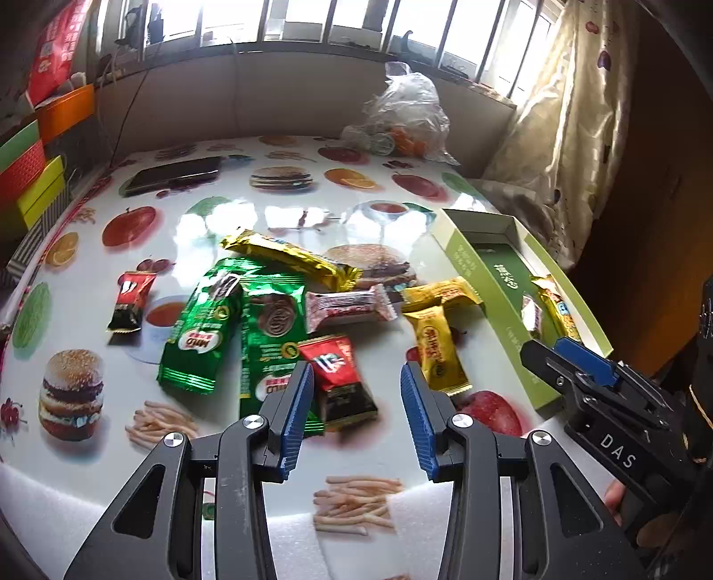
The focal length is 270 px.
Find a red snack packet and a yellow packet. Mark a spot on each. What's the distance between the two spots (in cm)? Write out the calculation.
Red snack packet: pixel (345, 401), depth ≈ 16.6 cm
Yellow packet: pixel (441, 367), depth ≈ 19.3 cm
Difference across the image ≈ 7.2 cm
Depth difference = 19.3 − 16.6 = 2.7 cm
Distance = √(difference across the image² + depth difference²) = √(7.2² + 2.7²) = 7.7 cm
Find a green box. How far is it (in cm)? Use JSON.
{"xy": [456, 230], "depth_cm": 27.9}
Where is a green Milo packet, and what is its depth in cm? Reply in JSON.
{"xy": [204, 329], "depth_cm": 17.3}
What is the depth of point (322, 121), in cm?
52.3
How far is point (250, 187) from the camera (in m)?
0.332
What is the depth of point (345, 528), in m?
0.123
